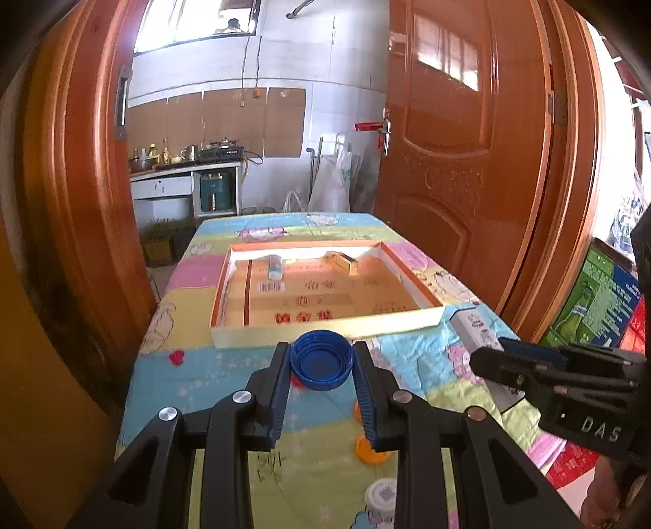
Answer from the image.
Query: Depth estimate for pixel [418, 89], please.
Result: 28.3 in
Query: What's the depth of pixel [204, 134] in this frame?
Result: 65.5 in
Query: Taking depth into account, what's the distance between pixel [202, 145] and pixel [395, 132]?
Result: 64.3 in
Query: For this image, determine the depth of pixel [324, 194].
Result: 61.7 in
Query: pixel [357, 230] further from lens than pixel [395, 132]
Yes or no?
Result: no
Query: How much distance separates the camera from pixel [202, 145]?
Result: 67.2 in
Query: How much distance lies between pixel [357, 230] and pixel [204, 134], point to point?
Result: 73.8 in
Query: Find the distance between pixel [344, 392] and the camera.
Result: 9.2 in
